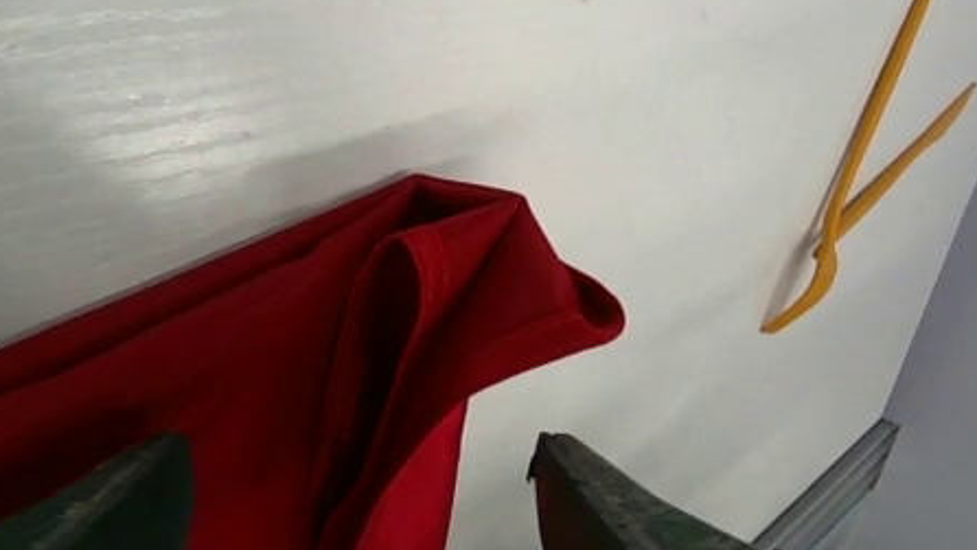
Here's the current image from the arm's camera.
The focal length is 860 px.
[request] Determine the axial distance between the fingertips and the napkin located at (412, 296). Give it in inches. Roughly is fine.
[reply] 2
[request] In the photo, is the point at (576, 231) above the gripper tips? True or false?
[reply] true
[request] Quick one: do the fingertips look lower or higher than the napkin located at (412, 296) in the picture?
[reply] lower
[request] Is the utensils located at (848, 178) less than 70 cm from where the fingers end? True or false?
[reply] true
